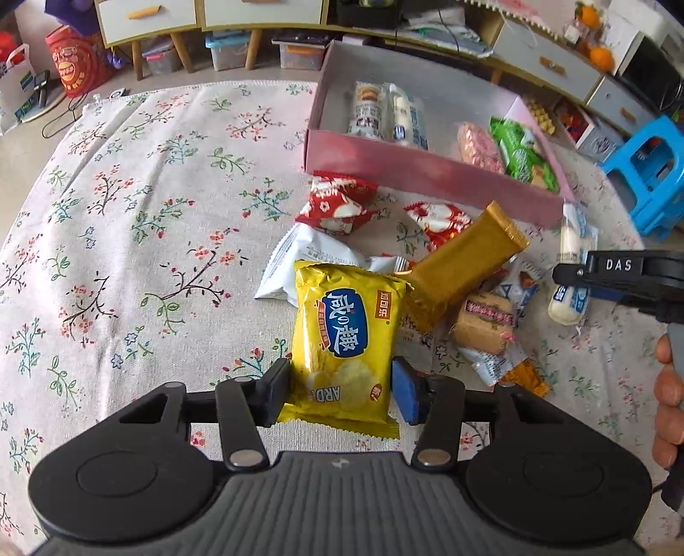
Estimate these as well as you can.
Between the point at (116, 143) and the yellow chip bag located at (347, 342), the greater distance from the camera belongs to the point at (116, 143).
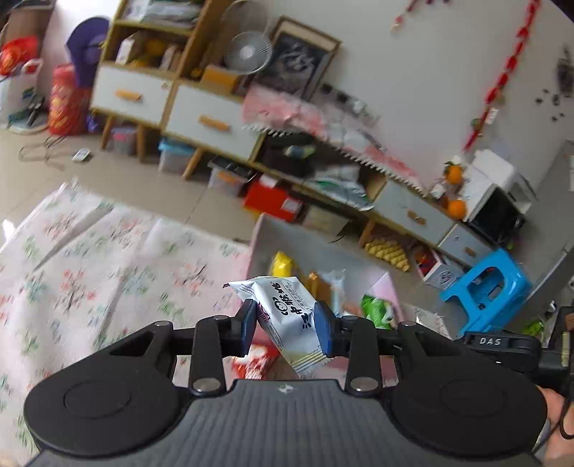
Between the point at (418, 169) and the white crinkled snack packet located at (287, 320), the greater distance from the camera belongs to the point at (418, 169).
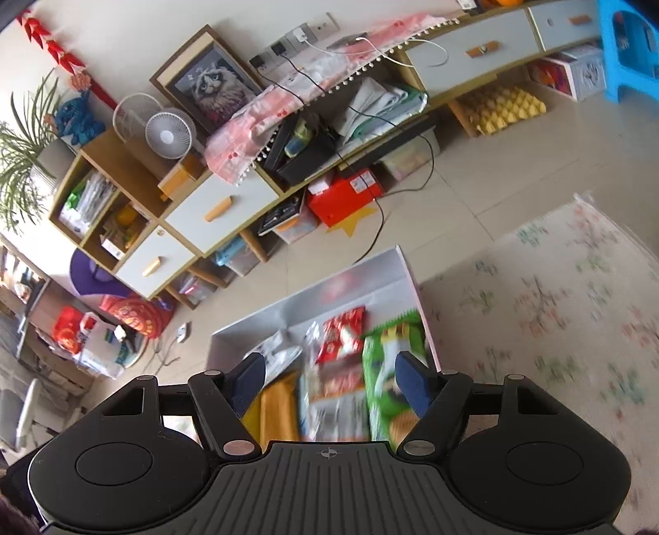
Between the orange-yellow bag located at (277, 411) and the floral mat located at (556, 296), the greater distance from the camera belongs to the orange-yellow bag.
